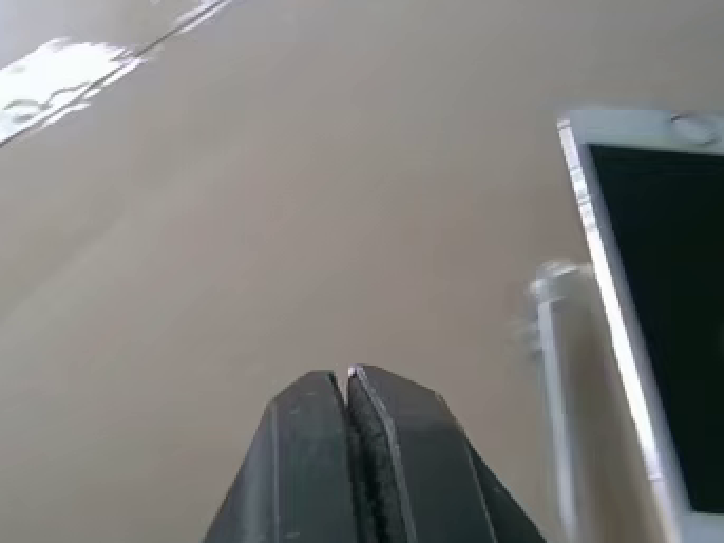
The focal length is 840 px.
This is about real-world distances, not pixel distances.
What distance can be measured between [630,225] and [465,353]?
43 millimetres

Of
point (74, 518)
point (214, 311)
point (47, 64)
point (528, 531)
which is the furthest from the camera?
point (47, 64)

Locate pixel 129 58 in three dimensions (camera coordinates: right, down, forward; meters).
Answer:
(-0.060, -0.055, 0.216)

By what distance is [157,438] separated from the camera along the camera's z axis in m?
0.13

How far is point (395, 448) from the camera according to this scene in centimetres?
7.4

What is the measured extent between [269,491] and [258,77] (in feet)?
0.53

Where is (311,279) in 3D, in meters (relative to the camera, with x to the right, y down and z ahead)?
(-0.010, 0.002, 0.163)

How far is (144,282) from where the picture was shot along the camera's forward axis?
15.8 cm

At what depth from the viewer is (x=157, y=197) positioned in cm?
17.7

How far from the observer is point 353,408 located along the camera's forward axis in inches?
3.35

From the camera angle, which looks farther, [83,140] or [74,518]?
[83,140]

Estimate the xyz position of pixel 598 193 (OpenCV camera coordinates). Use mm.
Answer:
(47, -15, 174)

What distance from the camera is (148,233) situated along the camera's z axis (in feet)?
0.55

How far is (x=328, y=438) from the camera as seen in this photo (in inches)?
3.00

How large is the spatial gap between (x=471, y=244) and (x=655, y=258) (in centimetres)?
3.5

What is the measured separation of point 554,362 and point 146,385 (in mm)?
74

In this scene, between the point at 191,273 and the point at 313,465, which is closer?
the point at 313,465

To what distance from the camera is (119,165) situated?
0.606 feet

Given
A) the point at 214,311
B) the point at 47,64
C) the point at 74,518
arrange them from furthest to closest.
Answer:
the point at 47,64, the point at 214,311, the point at 74,518

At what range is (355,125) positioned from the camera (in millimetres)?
203

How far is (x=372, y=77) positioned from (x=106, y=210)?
81 millimetres

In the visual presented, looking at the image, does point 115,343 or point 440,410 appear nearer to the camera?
point 440,410

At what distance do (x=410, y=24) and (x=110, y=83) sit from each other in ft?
0.28
